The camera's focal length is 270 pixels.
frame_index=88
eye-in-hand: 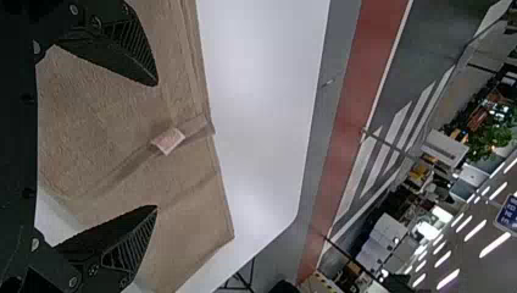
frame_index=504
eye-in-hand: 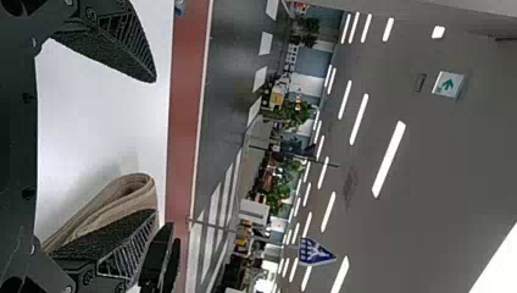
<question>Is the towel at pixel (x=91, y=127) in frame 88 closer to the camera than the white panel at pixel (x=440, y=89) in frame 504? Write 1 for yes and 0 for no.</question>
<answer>1</answer>
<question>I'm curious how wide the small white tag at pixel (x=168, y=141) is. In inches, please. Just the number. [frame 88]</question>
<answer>1.2</answer>
